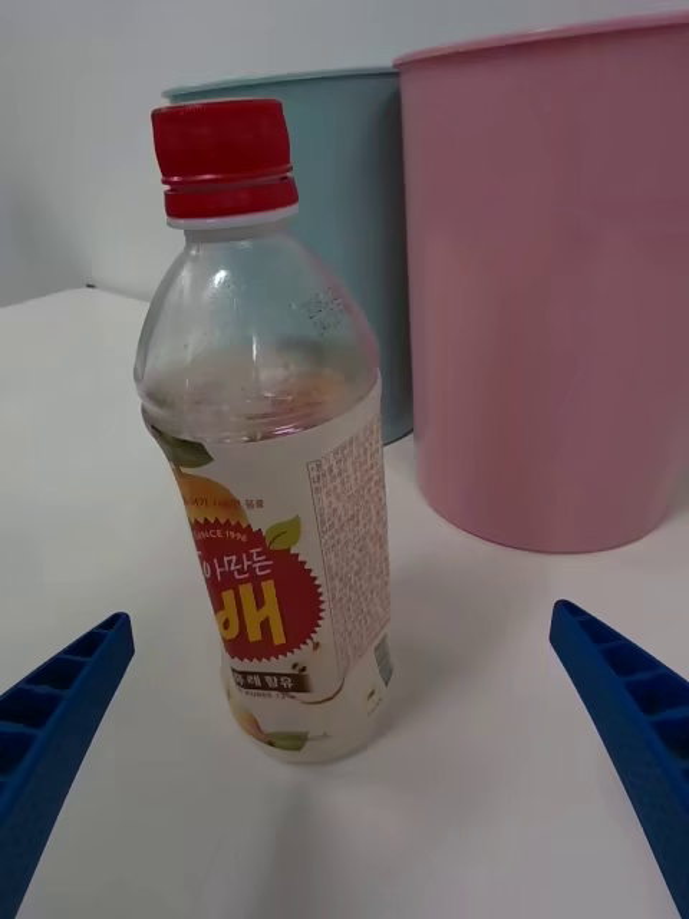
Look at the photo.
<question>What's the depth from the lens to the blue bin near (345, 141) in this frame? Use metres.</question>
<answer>0.284 metres</answer>
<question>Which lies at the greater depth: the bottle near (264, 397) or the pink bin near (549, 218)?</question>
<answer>The pink bin</answer>
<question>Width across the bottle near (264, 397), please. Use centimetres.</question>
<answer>6.0 centimetres</answer>
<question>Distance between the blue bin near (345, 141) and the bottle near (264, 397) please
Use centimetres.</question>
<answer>21.2 centimetres</answer>
